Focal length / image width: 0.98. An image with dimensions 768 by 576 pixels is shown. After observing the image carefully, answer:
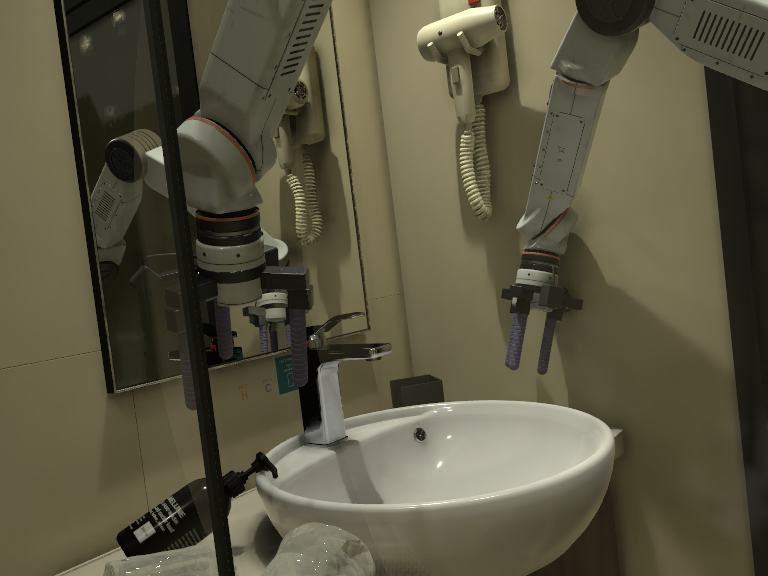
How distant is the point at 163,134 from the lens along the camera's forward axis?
43.2 cm

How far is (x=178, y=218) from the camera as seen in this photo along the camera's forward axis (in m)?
0.433

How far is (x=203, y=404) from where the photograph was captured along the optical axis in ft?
1.437

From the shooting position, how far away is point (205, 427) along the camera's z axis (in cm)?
43.8

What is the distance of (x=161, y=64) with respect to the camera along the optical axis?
16.97 inches

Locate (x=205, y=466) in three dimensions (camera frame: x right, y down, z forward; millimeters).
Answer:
(-116, 116, 441)

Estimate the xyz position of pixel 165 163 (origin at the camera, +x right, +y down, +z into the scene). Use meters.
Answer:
(-0.140, -0.080, 0.434)

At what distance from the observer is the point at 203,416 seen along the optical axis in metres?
0.437

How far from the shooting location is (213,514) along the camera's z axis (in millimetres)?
442

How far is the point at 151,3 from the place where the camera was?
428 mm

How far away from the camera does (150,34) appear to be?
16.89 inches

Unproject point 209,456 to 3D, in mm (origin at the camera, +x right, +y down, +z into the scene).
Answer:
(-113, 109, 439)
